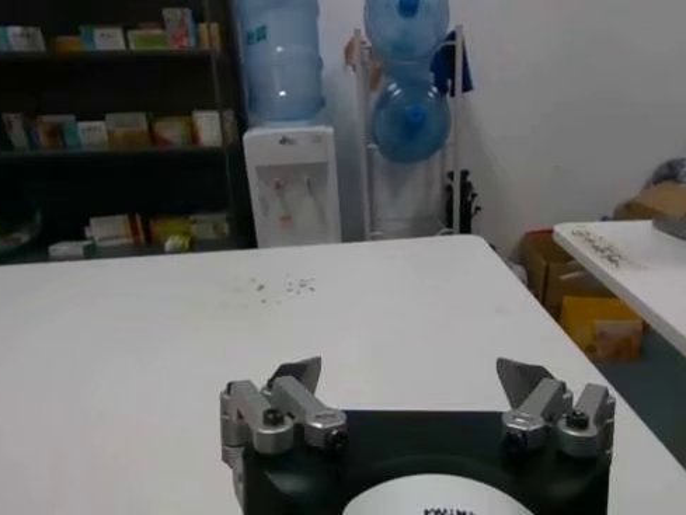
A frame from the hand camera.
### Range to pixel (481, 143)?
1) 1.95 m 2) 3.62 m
1

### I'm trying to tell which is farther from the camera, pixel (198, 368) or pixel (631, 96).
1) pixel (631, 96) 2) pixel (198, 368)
1

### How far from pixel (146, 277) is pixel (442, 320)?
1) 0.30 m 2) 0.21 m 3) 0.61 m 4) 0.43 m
4

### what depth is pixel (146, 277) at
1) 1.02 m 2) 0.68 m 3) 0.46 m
2

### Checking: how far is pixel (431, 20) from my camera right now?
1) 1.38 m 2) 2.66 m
1

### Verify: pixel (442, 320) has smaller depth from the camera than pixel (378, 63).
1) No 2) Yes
2

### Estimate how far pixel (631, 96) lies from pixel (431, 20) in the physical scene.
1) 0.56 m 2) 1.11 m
2

